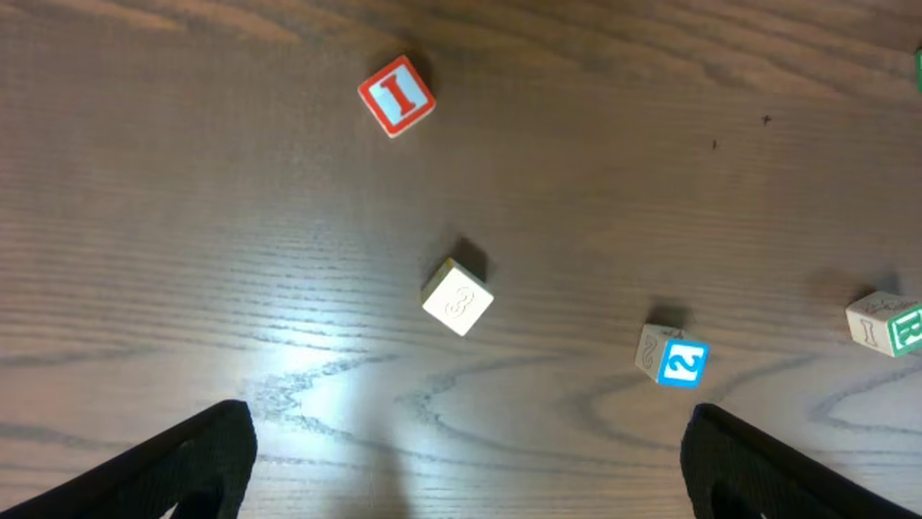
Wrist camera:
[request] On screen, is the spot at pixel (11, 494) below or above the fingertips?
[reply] Below.
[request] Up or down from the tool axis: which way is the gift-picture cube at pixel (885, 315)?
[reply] Down.
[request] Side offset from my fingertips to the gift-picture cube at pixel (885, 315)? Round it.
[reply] 28 centimetres right.
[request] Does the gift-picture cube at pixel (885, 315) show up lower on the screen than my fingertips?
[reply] No.
